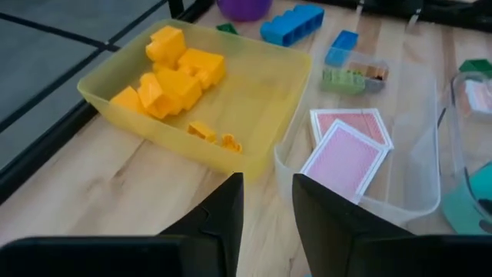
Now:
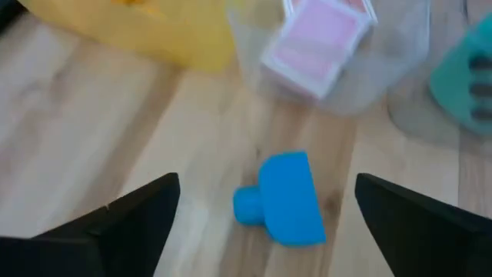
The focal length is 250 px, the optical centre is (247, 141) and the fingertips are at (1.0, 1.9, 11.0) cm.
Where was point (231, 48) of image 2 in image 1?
[266, 165]
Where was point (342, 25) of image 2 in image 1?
[365, 156]
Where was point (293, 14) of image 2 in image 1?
[322, 144]
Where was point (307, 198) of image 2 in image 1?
out of view
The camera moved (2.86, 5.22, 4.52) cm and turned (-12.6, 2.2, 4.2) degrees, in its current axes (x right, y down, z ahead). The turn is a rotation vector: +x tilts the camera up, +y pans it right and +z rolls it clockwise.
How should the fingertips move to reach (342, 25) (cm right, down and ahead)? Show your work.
Match in image 1: (365, 156)
Lens distortion: small
Without the rotation = (365, 156) rotated by (12.6, -2.2, -4.2) degrees = (354, 93)
Disparity in y = 93 − 25 = 68 px
Pixels from centre = 93 − 141 = -48 px
Depth = (focal length × move down − pixels from centre × move ahead) ÷ disparity = (250 × 5.22 − (-48) × 4.52) ÷ 68 = (1305 − (-216.96)) ÷ 68 = 1521.96 ÷ 68 = 22.4 cm
Right of the camera = (x − centre x) × depth ÷ focal length = (342 − 247) × 22.4 ÷ 250 = 8.5 cm
Down from the camera = (y − centre y) × depth ÷ focal length = (25 − 141) × 22.4 ÷ 250 = -10.4 cm
From the fingertips = (right, down, depth) − fingertips = (8.5, -10.4, 22.4) − (1.0, 1.9, 11.0) = (7.5, -12.3, 11.4) cm
Between the fingers? no
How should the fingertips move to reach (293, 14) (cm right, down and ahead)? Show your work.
Match in image 1: (322, 144)
Lens distortion: small
Without the rotation = (322, 144) rotated by (12.6, -2.2, -4.2) degrees = (311, 83)
Disparity in y = 83 − 14 = 69 px
Pixels from centre = 83 − 141 = -58 px
Depth = (focal length × move down − pixels from centre × move ahead) ÷ disparity = (250 × 5.22 − (-58) × 4.52) ÷ 69 = (1305 − (-262.16)) ÷ 69 = 1567.16 ÷ 69 = 22.7 cm
Right of the camera = (x − centre x) × depth ÷ focal length = (293 − 247) × 22.7 ÷ 250 = 4.2 cm
Down from the camera = (y − centre y) × depth ÷ focal length = (14 − 141) × 22.7 ÷ 250 = -11.5 cm
From the fingertips = (right, down, depth) − fingertips = (4.2, -11.5, 22.7) − (1.0, 1.9, 11.0) = (3.2, -13.4, 11.7) cm
Between the fingers? no
